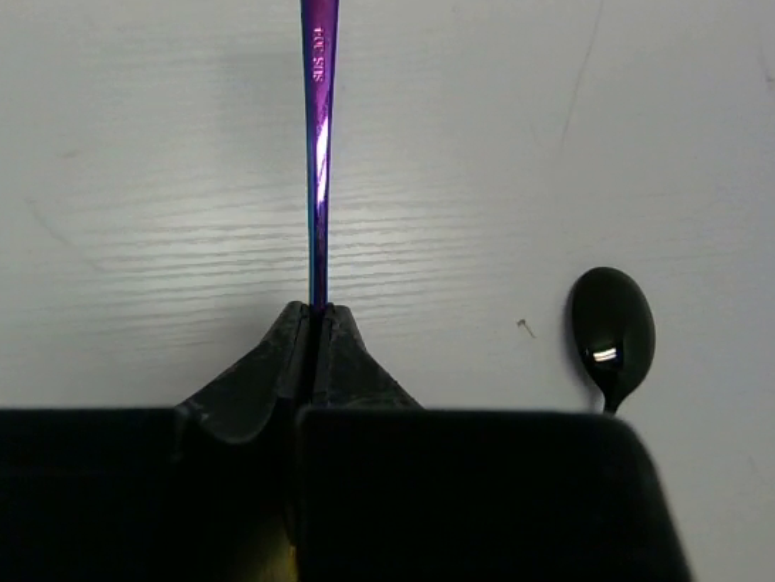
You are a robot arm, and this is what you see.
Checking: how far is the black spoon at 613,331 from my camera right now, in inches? 9.0
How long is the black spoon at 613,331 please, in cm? 5.3
